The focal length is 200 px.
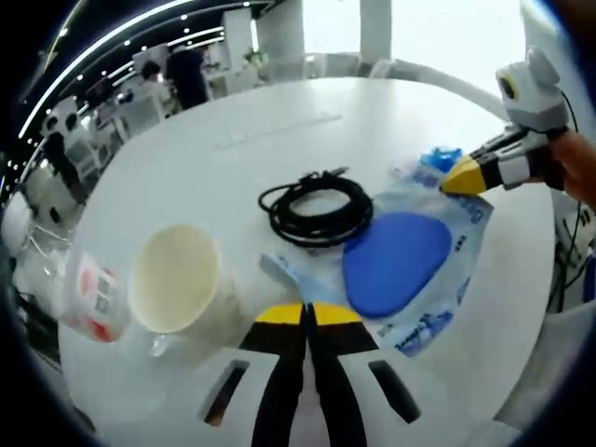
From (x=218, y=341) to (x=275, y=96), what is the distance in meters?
0.739

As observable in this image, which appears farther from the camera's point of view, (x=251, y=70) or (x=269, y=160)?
(x=251, y=70)

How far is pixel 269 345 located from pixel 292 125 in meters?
0.423

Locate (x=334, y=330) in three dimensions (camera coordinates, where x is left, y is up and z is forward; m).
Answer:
(-0.013, -0.050, 0.078)

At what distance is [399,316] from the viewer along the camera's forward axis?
4.51 inches

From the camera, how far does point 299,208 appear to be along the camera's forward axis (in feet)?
0.738

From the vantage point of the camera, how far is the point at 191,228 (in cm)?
11.2

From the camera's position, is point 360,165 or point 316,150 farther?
point 316,150

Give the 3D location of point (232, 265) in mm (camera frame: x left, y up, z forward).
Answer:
(73, -47, 181)

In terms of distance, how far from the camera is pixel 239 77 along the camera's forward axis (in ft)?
7.215

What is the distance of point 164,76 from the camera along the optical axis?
165.2cm

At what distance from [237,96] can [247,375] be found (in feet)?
3.060

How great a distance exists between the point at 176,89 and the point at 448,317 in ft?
9.394

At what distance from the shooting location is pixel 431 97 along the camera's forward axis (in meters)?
0.749

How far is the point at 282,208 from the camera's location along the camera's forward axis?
0.196 metres

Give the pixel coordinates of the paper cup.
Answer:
(179, 282)

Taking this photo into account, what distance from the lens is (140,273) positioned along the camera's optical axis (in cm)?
9.2

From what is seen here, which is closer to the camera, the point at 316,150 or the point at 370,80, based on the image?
the point at 316,150
